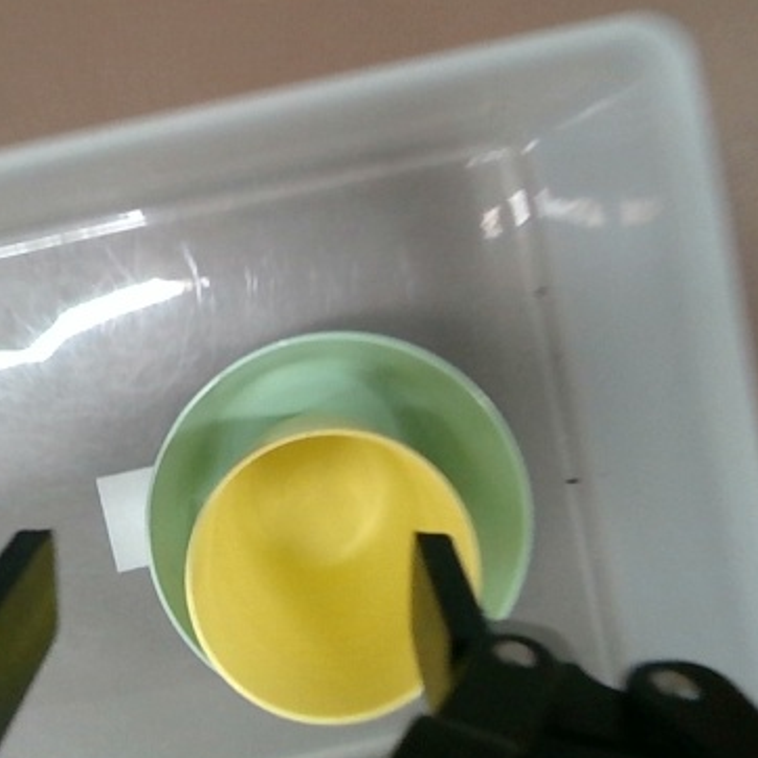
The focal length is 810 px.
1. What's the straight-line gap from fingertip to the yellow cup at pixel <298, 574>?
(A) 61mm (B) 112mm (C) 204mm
B
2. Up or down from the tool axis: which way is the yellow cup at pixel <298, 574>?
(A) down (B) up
A
